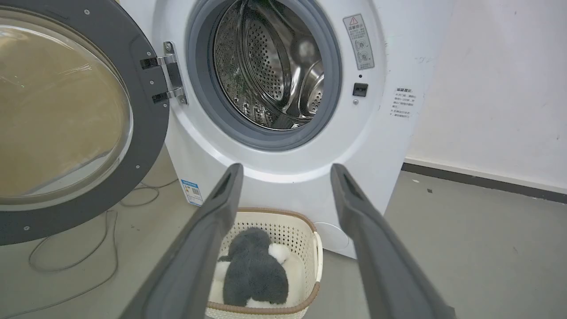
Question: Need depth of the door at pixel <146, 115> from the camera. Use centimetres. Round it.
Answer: around 46 centimetres

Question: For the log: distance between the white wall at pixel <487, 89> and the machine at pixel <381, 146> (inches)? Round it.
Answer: around 24 inches

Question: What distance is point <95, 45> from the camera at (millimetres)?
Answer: around 355 millimetres

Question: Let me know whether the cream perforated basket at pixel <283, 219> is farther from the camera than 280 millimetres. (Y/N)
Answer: Y

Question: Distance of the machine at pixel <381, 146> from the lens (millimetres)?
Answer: around 386 millimetres

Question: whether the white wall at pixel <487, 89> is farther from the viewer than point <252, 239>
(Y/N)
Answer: Y

